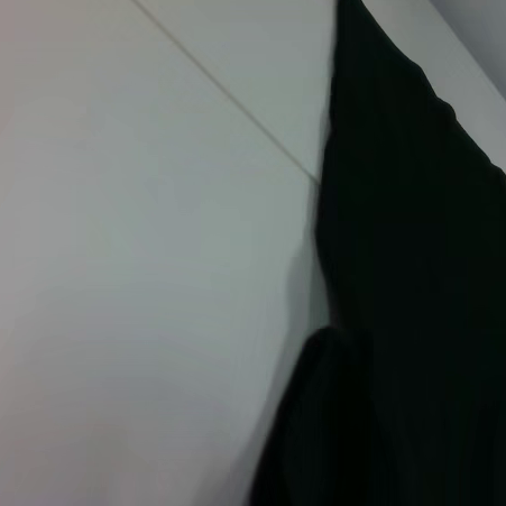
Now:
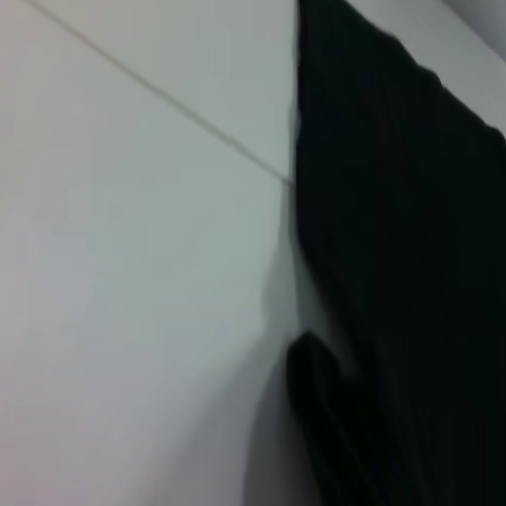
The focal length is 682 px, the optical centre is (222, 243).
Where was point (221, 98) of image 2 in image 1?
[263, 94]
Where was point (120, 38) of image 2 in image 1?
[181, 23]
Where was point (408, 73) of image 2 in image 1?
[428, 103]
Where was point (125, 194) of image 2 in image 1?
[175, 166]
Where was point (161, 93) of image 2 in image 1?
[212, 80]
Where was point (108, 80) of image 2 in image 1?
[167, 59]
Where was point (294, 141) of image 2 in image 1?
[323, 147]
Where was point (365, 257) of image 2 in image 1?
[377, 264]
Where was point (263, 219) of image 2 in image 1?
[291, 212]
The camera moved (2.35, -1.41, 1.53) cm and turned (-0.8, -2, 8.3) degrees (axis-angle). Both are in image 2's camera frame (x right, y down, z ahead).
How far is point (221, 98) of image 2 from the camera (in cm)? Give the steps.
Same point in image 1: (263, 94)
Lens distortion: small
Corrected for the turn = (263, 94) rotated by (0.8, 2, -8.3) degrees = (264, 78)
Disparity in x = 264 − 221 = 43 px
Pixels from centre = 264 − 222 = 42 px
Depth = (focal length × move right − pixels from centre × move ahead) ÷ disparity = (682 × 2.35 − 42 × 1.53) ÷ 43 = (1602.7 − 64.26) ÷ 43 = 1538.44 ÷ 43 = 35.8 cm
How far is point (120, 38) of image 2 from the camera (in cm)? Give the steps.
Same point in image 1: (181, 23)
Lens distortion: small
Corrected for the turn = (181, 23) rotated by (0.8, 2, -8.3) degrees = (173, 20)
Disparity in x = 173 − 120 = 53 px
Pixels from centre = 173 − 222 = -49 px
Depth = (focal length × move right − pixels from centre × move ahead) ÷ disparity = (682 × 2.35 − (-49) × 1.53) ÷ 53 = (1602.7 − (-74.97)) ÷ 53 = 1677.67 ÷ 53 = 31.7 cm
